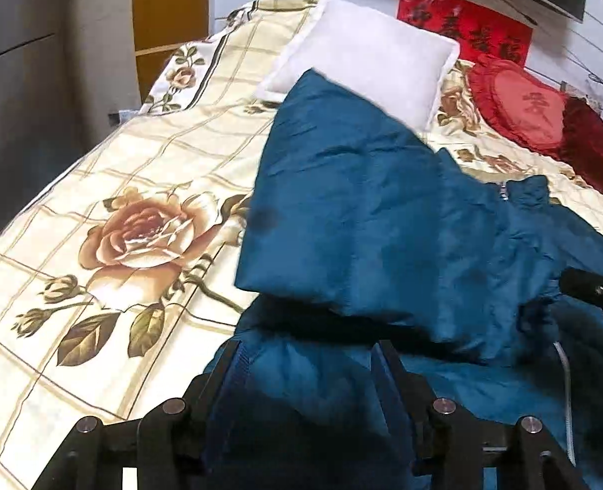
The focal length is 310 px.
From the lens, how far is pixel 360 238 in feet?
0.503

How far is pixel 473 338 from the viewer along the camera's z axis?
0.523 feet

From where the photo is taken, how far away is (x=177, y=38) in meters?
0.863

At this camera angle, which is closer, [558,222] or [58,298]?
[58,298]

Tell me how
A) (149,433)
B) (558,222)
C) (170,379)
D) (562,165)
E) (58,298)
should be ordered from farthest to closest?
(562,165)
(558,222)
(58,298)
(170,379)
(149,433)

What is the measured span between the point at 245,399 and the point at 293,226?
0.096m

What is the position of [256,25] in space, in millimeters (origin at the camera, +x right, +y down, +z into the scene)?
(-119, -569, 642)

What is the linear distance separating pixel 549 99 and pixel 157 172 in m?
1.146

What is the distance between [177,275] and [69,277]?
0.126 metres

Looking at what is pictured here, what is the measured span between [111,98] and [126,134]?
40.01 inches

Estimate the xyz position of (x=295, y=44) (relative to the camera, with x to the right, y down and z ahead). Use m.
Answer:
(-0.017, -0.458, 0.594)

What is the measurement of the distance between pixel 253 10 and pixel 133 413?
0.989 meters

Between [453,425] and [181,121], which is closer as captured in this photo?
[453,425]

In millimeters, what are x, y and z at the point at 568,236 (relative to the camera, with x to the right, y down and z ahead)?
(342, -19, 284)

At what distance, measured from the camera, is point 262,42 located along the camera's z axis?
651 mm

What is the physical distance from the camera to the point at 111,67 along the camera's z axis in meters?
0.986

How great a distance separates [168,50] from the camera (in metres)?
0.888

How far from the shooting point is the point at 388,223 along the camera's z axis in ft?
0.519

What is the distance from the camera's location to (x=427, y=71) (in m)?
0.587

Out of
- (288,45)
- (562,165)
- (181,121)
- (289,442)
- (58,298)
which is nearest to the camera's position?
(289,442)

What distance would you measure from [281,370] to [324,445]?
0.163 feet

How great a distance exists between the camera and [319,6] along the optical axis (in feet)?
2.028

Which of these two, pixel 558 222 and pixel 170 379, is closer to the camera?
pixel 170 379
